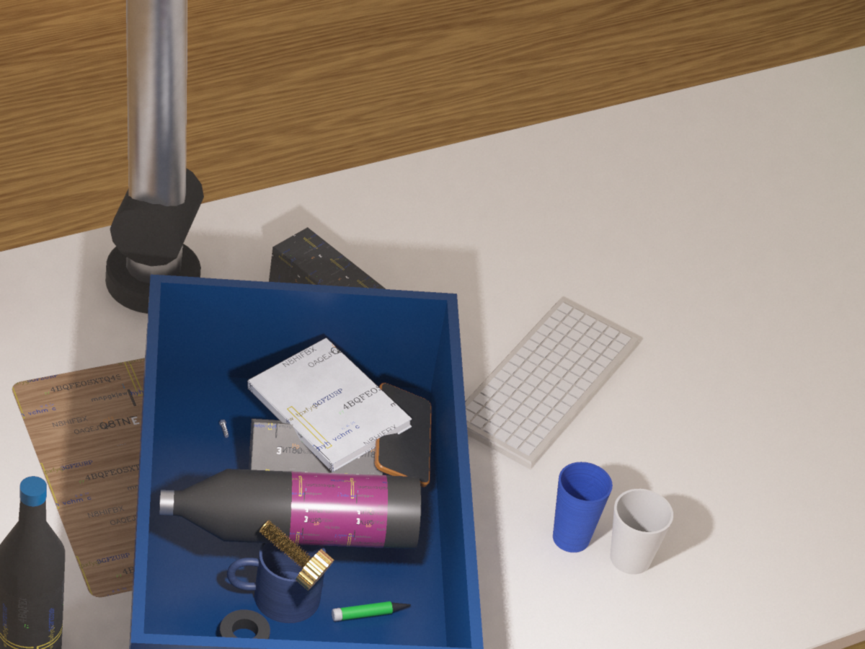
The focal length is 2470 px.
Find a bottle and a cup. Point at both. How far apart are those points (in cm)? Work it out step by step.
Bottle: pixel (303, 507), depth ≈ 294.9 cm
Cup: pixel (579, 505), depth ≈ 309.0 cm
Offset in the image plane ≈ 33.9 cm
Depth offset = 309.0 − 294.9 = 14.1 cm
Straight-line distance = √(offset in the image plane² + depth offset²) = √(33.9² + 14.1²) = 36.7 cm
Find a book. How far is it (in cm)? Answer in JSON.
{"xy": [329, 404], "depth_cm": 313.1}
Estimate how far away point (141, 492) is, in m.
2.921
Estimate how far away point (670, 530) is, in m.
3.217
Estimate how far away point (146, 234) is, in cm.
328.8
